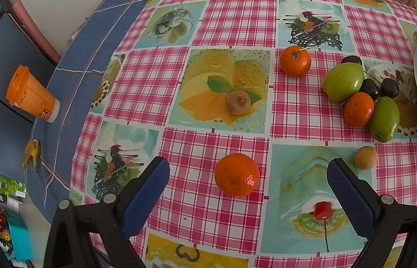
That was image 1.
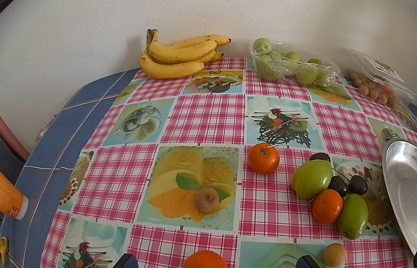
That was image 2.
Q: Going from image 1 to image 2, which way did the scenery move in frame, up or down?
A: Down.
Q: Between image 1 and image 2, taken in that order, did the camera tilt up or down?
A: Up.
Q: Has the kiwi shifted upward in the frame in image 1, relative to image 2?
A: Yes.
